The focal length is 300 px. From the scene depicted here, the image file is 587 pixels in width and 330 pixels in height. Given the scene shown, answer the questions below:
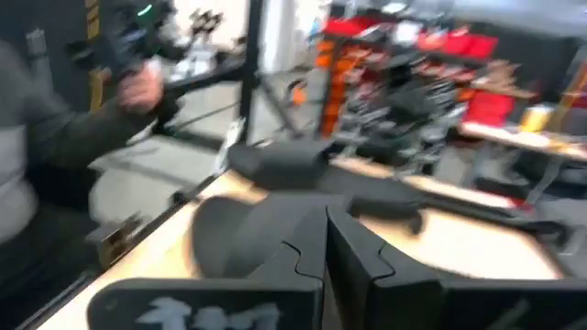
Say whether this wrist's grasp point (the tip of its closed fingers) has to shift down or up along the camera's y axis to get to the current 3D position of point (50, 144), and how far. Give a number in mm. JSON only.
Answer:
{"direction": "up", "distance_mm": 73}

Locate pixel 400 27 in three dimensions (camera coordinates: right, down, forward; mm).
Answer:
(709, -930, 1974)

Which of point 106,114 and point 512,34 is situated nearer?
point 106,114

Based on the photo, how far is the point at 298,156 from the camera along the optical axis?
0.337m

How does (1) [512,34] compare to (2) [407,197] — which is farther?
(1) [512,34]

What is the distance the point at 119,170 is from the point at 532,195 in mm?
3192

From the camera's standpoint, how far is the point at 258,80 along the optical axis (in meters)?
0.702

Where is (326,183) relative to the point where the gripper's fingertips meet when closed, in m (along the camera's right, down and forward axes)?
(0.028, 0.003, 0.253)

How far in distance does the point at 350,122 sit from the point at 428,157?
0.635 m

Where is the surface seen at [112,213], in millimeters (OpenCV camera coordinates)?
(-1120, 288, 1802)

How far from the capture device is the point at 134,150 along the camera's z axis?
256.2cm

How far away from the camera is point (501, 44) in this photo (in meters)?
3.467

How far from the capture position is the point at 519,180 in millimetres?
2384

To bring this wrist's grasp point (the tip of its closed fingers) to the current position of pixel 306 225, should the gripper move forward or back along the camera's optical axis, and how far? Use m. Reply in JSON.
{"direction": "back", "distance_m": 0.024}

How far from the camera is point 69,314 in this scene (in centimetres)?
33.4

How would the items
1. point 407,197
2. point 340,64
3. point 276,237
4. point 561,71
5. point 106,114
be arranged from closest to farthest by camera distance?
point 276,237, point 407,197, point 106,114, point 340,64, point 561,71

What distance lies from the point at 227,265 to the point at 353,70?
7.480ft

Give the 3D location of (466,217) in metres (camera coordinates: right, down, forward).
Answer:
(0.410, 0.123, 0.701)

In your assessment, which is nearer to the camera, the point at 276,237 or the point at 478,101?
the point at 276,237

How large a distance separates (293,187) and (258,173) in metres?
0.047

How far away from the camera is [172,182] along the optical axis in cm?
223.4

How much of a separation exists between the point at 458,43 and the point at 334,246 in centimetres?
226.2

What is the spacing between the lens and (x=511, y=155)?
254.5 cm

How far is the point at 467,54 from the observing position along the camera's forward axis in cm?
191.1

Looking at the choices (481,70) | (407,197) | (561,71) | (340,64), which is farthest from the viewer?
(561,71)

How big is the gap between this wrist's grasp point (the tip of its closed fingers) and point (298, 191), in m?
0.239

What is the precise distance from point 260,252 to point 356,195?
177 mm
